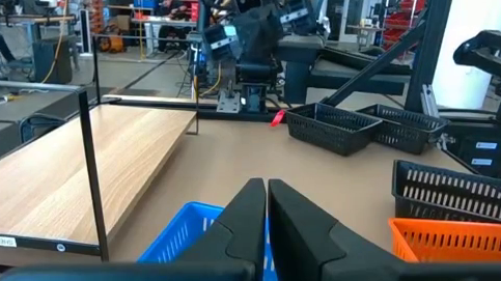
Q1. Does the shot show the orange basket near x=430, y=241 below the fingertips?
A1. yes

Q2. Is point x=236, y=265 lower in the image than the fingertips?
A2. yes

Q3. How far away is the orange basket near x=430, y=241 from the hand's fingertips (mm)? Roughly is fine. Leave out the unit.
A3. 325

